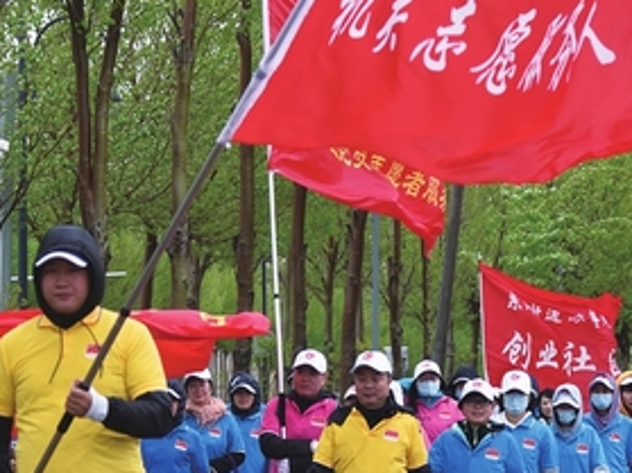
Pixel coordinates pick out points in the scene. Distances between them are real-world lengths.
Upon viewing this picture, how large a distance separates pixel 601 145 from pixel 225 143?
3593mm

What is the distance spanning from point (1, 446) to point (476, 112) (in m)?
3.32

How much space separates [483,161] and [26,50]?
20.6 meters

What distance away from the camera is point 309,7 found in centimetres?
934

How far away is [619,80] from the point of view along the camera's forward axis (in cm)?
1098

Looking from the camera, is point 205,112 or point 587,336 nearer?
point 587,336

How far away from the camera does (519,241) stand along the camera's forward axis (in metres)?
43.6

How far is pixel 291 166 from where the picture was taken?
1552 cm

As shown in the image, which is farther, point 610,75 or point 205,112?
point 205,112

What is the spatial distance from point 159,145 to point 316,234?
592cm

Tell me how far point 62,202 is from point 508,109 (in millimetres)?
25160

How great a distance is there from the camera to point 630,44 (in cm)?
1107

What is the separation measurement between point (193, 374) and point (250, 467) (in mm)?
1287

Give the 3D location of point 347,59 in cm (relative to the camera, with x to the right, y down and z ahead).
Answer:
(14, -76, 955)

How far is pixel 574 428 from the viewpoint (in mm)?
16556

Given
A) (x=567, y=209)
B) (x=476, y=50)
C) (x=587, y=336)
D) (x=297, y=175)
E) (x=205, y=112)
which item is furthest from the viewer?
(x=567, y=209)

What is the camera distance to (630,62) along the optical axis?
1106cm

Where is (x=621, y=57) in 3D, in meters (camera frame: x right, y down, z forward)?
(1.52, -0.89, 11.01)

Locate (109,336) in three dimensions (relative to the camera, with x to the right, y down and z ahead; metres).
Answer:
(-0.70, 0.34, 7.51)

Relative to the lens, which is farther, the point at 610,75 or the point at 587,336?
the point at 587,336

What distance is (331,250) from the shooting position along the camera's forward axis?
46119 millimetres

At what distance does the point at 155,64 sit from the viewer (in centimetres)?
3459

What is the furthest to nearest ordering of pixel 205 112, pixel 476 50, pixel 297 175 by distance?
pixel 205 112, pixel 297 175, pixel 476 50
